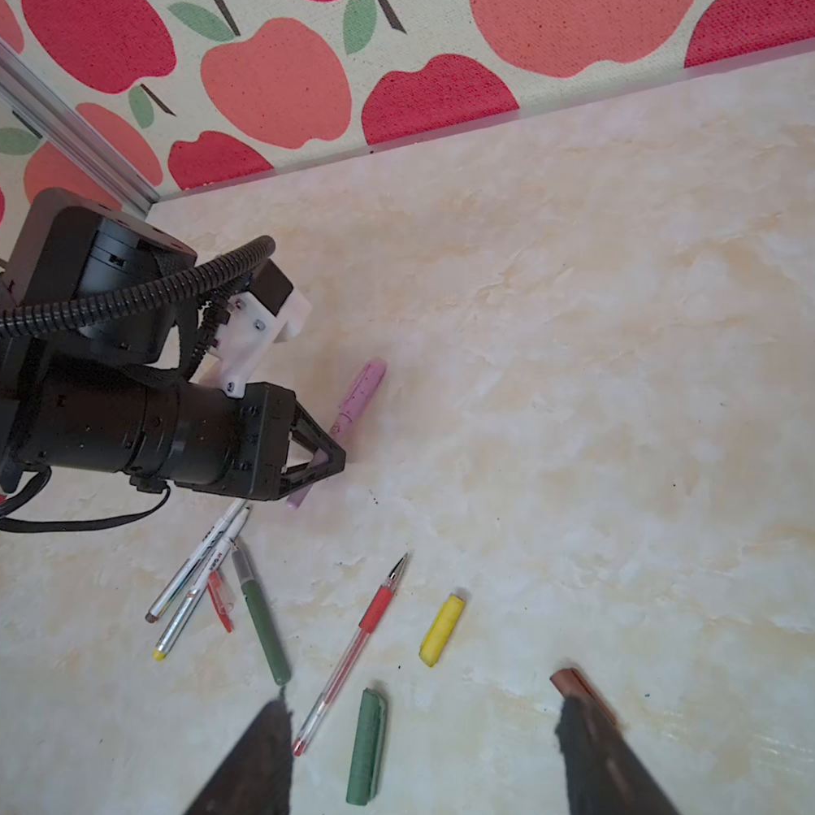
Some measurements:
Question: Would the green pen at (240, 552) mostly fit inside a crop of the image's left half?
Answer: yes

Question: Counting everything to the gripper's right as seen by the camera, is the green pen at (240, 552) one of the things counted?
Answer: no

Question: If a banner gradually covered the image from the top down, which of the lilac pen at (370, 376) or the green pen at (240, 552) would be hidden first?
Answer: the lilac pen

